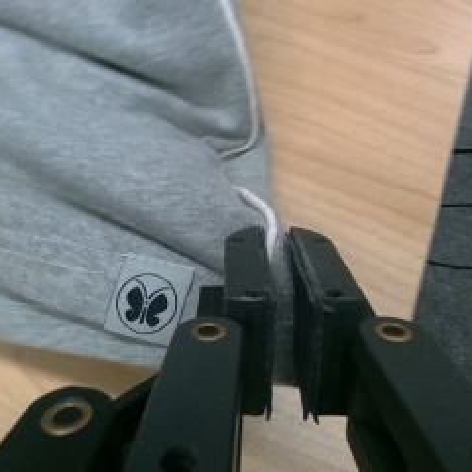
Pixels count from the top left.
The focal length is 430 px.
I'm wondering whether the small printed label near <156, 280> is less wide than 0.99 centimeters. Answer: nope
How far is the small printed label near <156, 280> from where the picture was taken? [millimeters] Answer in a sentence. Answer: The camera sees the small printed label near <156, 280> at a depth of 134 millimeters.
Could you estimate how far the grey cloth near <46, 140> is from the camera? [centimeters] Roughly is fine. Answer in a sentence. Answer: The grey cloth near <46, 140> lies at roughly 16 centimeters from the camera.
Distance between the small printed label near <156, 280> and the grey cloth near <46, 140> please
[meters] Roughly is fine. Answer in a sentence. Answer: The 3D distance between the small printed label near <156, 280> and the grey cloth near <46, 140> comes to 0.07 meters.
